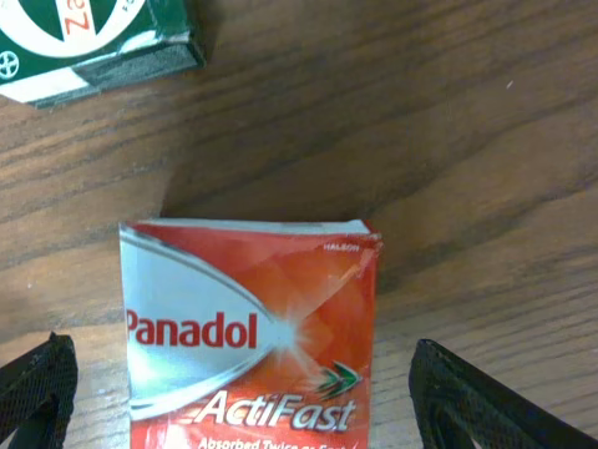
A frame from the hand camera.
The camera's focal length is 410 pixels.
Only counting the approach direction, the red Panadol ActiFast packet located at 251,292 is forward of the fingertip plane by 1.5 centimeters.
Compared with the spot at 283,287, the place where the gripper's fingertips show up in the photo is lower.
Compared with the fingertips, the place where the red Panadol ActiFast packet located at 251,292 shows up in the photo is higher.
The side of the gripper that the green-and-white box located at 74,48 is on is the left.
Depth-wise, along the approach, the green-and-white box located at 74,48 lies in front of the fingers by 5.6 centimeters.
